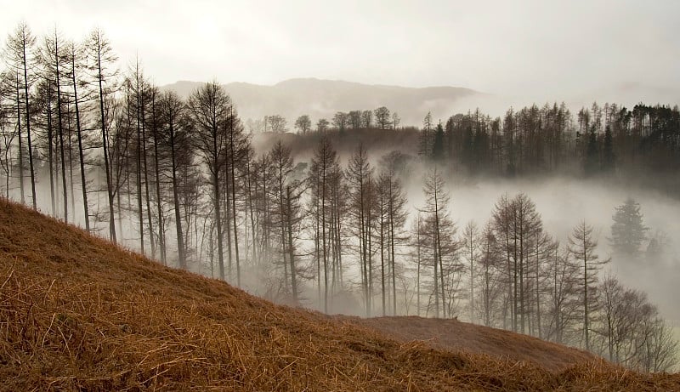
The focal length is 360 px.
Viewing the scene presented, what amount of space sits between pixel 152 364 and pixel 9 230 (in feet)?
26.8

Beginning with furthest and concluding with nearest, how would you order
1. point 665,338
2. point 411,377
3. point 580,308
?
point 580,308 → point 665,338 → point 411,377

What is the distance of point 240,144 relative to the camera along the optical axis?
83.7ft

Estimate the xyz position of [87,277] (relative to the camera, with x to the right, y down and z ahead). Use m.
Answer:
(-4.94, 1.59, 6.95)

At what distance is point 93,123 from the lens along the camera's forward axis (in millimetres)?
23625

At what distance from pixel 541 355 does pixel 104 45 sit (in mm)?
26784

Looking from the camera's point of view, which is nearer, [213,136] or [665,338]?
[213,136]

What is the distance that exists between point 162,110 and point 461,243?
27381mm

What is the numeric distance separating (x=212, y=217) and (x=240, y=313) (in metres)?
29.5

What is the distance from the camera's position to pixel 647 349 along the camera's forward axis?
30516 millimetres

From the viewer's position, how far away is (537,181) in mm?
76812

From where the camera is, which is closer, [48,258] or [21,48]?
[48,258]

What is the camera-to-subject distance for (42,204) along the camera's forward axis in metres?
52.7

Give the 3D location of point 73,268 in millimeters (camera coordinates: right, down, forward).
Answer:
(-5702, 1546, 7617)

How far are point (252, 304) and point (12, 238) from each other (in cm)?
578

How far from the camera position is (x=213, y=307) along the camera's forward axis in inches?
285

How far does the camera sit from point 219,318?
259 inches

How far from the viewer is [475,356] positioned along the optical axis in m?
6.65

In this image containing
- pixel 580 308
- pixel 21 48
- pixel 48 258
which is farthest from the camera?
pixel 580 308

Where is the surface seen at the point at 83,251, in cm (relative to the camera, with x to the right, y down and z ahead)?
(-686, 148, 953)

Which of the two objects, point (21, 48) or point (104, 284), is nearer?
point (104, 284)

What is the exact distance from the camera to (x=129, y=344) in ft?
12.3

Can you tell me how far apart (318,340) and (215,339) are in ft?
6.51
